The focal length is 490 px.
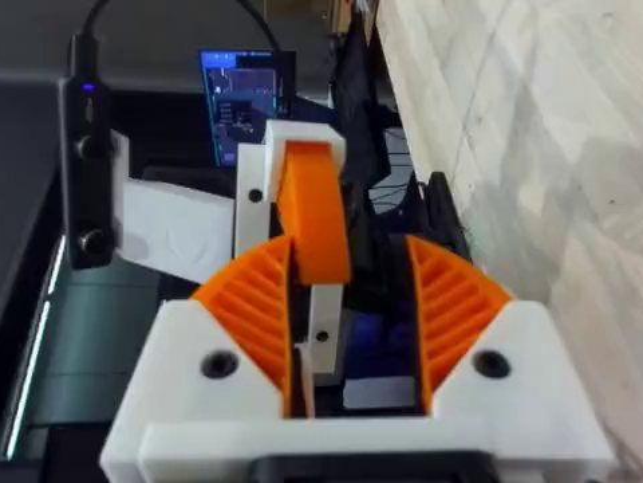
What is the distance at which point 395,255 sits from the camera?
1.364 feet

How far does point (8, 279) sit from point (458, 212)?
8.281 ft

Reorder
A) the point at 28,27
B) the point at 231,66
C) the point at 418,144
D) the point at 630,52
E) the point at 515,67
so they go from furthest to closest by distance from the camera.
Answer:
1. the point at 28,27
2. the point at 231,66
3. the point at 418,144
4. the point at 515,67
5. the point at 630,52

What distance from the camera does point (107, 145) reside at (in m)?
0.324

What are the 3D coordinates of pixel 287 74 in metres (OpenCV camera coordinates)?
(-0.136, -0.671, 1.968)

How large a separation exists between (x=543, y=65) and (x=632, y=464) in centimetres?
23.5

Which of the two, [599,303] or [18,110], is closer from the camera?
[599,303]

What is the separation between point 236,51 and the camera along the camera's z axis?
1.870 metres

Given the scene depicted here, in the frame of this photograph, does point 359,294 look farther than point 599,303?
Yes

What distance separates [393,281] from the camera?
41.1 centimetres

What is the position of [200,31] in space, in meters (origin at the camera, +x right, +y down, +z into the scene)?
(-0.723, -1.256, 2.948)

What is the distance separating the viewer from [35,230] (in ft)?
8.545

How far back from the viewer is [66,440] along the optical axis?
1587 millimetres

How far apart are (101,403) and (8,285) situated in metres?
1.075

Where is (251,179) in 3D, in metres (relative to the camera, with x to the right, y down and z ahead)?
(-0.041, -0.037, 0.292)

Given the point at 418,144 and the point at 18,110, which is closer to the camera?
the point at 418,144

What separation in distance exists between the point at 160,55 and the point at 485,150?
121.07 inches

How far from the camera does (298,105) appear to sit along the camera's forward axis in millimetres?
2113

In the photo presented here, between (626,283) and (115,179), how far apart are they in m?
0.308

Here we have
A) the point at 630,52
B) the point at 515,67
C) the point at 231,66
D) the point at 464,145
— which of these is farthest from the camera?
the point at 231,66

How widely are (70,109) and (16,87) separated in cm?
326.9

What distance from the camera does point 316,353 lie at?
1.008 feet

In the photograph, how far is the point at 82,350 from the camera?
3206 millimetres
